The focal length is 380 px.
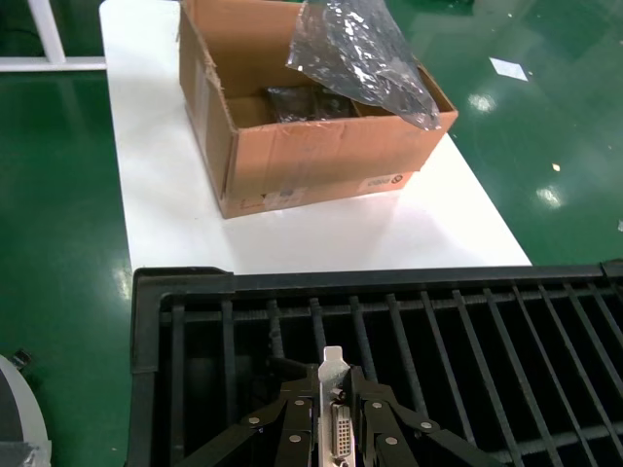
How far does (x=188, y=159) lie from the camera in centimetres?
55.4

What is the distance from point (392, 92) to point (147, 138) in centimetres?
37.9

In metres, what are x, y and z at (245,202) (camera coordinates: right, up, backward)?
(-0.089, 0.044, -0.503)

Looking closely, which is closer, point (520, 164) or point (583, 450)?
point (583, 450)

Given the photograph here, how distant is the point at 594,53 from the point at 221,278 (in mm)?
4171

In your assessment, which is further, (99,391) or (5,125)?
(5,125)

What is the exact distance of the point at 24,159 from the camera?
1.236 meters

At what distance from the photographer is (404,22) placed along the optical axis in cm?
255.5

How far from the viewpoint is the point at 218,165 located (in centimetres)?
47.1

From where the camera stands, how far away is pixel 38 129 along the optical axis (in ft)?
4.291

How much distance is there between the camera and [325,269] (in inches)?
20.44

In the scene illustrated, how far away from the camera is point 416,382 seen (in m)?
0.335

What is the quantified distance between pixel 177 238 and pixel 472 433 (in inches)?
15.21

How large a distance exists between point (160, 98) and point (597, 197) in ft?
7.674

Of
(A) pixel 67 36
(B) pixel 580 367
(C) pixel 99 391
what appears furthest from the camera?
(A) pixel 67 36

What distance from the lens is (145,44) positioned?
65.8cm

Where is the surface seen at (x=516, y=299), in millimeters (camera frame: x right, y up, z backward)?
(223, -69, -416)
